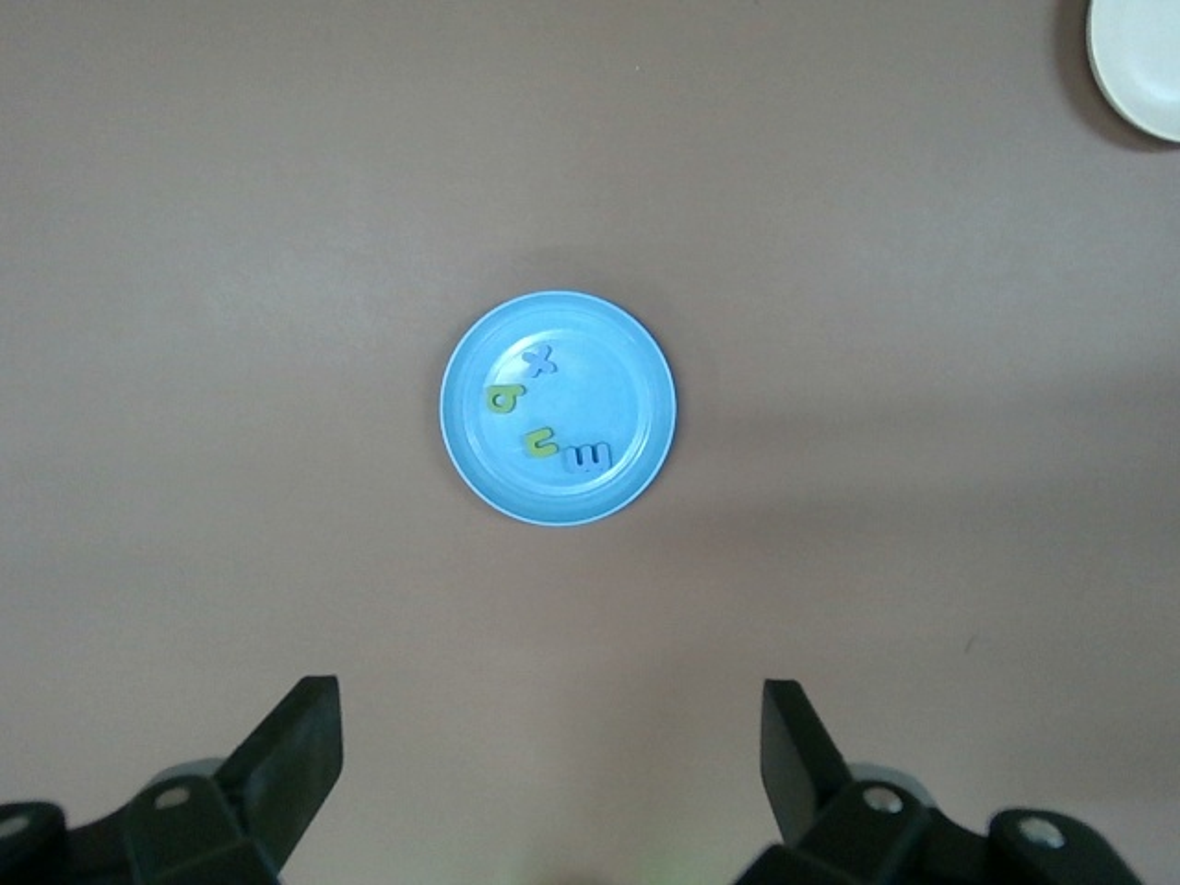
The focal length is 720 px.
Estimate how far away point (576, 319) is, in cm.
61.0
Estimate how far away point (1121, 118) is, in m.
0.609
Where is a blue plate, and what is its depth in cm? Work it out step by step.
Position in the image: (559, 395)
Edges: (441, 408), (675, 408)
Size in the image = 675 - 441 = 234 px
True size ≈ 19.9 cm
Distance = focal length * true size / size in the image = 720 * 19.9 / 234 = 61.2 cm
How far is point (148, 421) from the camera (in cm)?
61.8
